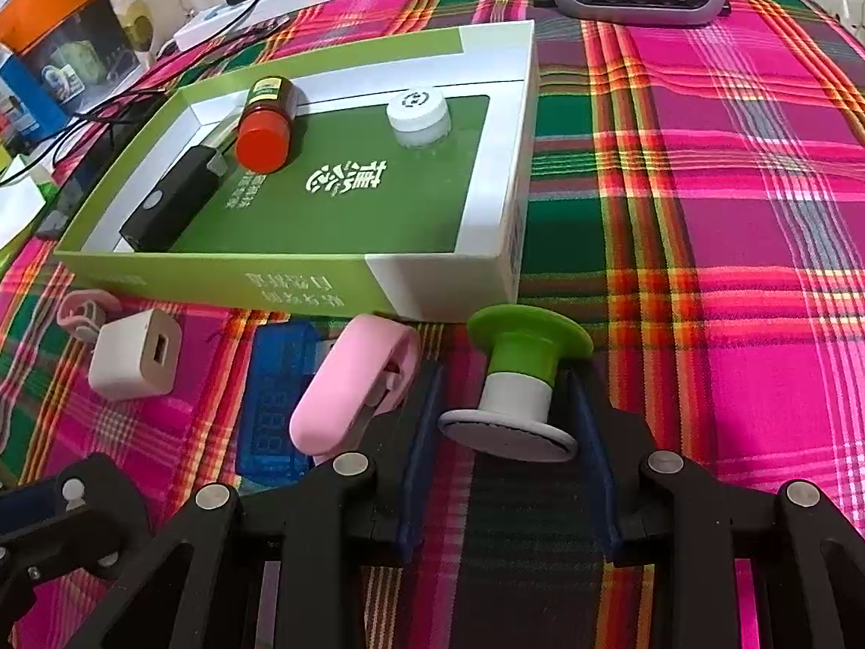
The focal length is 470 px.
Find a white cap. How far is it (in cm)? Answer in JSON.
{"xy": [418, 117], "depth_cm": 19.1}
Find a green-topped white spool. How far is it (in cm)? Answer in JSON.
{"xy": [524, 379], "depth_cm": 10.7}
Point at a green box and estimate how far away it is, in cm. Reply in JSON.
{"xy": [218, 276], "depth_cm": 14.4}
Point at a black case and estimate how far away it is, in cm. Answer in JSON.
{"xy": [176, 200], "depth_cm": 18.9}
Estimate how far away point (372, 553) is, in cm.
6.5
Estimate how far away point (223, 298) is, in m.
0.157
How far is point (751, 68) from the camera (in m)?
0.224
